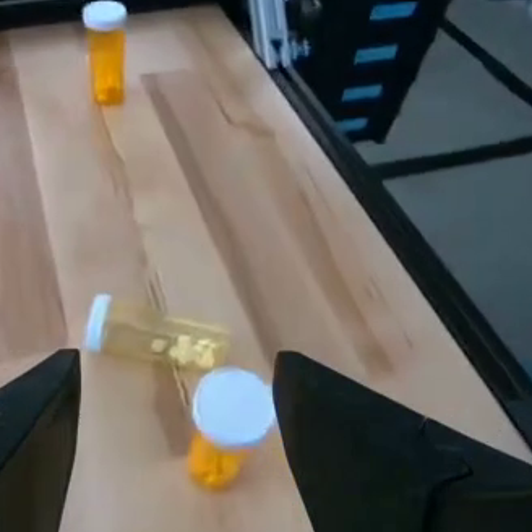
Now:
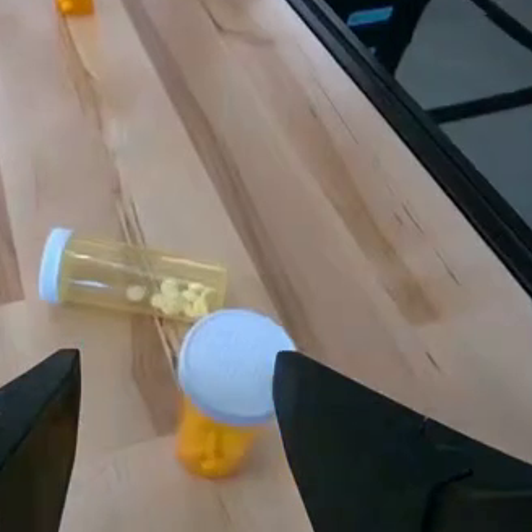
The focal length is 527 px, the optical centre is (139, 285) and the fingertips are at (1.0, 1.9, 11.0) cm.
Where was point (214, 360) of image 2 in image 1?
[217, 402]
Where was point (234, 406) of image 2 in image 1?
[232, 434]
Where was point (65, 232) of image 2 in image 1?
[106, 298]
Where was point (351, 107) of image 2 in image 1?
[334, 195]
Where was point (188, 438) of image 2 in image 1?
[196, 459]
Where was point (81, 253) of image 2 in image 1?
[118, 314]
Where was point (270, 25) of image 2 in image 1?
[270, 118]
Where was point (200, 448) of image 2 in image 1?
[204, 467]
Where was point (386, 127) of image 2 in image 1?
[362, 212]
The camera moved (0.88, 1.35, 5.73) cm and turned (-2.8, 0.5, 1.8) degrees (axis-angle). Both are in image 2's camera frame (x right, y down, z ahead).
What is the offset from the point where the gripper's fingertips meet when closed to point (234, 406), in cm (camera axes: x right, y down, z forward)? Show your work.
In image 1: (232, 434)
Lens distortion: small
With the camera's turn undone = (232, 434) rotated by (2.8, -0.5, -1.8) degrees = (230, 403)
Disparity in x = 230 − 234 = -4 px, too small to triangulate
Estimated depth ≈ 11.1 cm
Right of the camera = (x − centre x) × depth / focal length = (234 − 139) × 11.1 / 527 = 2.0 cm
Down from the camera = (y − centre y) × depth / focal length = (406 − 285) × 11.1 / 527 = 2.5 cm
Offset = (right, down, depth) − fingertips = (2.0, 2.5, 11.1) − (1.0, 1.9, 11.0) = (1.0, 0.6, 0.1) cm
Would closing now pinch that exact spot? yes
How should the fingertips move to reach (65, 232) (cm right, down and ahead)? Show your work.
In image 1: (106, 298)
Lens distortion: small
With the camera's turn undone = (106, 298) rotated by (2.8, -0.5, -1.8) degrees = (101, 273)
Disparity in y = 273 − 232 = 41 px
Pixels from centre = 273 − 285 = -12 px
Depth = (focal length × move down − pixels from centre × move ahead) / disparity = (527 × 1.35 − (-12) × 5.73) / 41 = (711.45 − (-68.76)) / 41 = 780.21 / 41 = 19.0 cm
Right of the camera = (x − centre x) × depth / focal length = (65 − 139) × 19.0 / 527 = -2.7 cm
Down from the camera = (y − centre y) × depth / focal length = (232 − 285) × 19.0 / 527 = -1.9 cm
Offset = (right, down, depth) − fingertips = (-2.7, -1.9, 19.0) − (1.0, 1.9, 11.0) = (-3.7, -3.8, 8.0) cm
Would closing now pinch that exact spot? no
